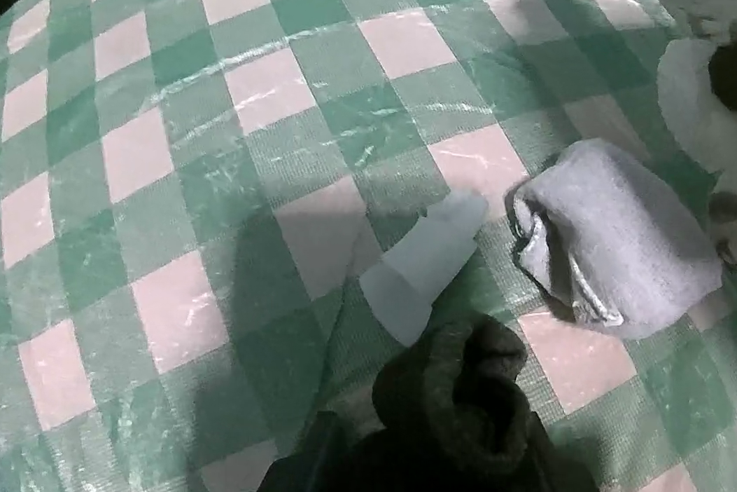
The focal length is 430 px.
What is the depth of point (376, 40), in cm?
15.4
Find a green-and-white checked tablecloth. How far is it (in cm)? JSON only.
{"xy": [162, 174], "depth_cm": 13.8}
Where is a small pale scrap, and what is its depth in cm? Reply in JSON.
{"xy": [428, 265], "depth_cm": 13.5}
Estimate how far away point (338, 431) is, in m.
0.11
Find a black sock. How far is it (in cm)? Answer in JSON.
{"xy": [428, 469], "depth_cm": 8.9}
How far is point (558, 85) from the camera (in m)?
0.16
